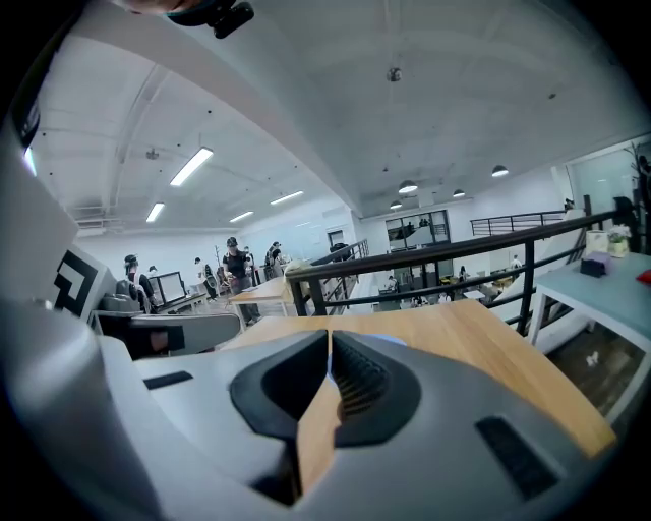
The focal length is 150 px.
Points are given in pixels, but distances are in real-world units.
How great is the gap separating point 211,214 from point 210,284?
2.738 metres

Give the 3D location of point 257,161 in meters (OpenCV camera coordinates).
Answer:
(-1.944, -2.520, 3.476)

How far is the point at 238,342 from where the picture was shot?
0.632 metres

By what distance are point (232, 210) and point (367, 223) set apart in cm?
581.3

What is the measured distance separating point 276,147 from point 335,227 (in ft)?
10.158

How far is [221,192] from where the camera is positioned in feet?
14.239

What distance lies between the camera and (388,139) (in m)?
3.177

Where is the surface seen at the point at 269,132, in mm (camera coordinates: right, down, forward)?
(-514, -1023, 1020)

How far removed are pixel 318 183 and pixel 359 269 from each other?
4.613 meters

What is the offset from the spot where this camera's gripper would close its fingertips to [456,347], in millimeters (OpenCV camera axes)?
(395, 232, 245)

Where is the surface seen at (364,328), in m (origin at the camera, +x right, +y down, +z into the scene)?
(0.146, 0.312, 0.613)

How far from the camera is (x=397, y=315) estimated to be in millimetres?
641

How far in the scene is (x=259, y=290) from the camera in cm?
173.0

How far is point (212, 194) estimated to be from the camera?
4229 millimetres

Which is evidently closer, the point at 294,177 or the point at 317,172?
the point at 317,172

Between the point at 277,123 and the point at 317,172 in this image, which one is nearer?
the point at 277,123

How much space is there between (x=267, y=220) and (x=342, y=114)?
4551 millimetres

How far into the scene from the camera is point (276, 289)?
5.358 ft

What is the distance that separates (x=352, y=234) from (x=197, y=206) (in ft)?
19.061

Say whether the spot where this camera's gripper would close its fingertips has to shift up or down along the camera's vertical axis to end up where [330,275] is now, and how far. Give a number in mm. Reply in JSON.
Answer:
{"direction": "down", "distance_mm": 60}

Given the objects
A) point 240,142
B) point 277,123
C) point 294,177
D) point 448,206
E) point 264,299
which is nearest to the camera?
point 277,123

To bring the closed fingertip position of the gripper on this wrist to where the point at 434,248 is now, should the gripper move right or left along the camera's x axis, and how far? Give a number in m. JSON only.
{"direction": "right", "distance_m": 0.540}

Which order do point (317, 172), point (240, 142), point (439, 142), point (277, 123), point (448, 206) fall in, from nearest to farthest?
1. point (277, 123)
2. point (317, 172)
3. point (240, 142)
4. point (439, 142)
5. point (448, 206)

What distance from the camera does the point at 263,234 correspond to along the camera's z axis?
5809mm

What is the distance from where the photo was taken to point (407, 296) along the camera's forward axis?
78.2 centimetres

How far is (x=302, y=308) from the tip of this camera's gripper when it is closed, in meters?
0.964

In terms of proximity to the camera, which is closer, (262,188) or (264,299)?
(264,299)
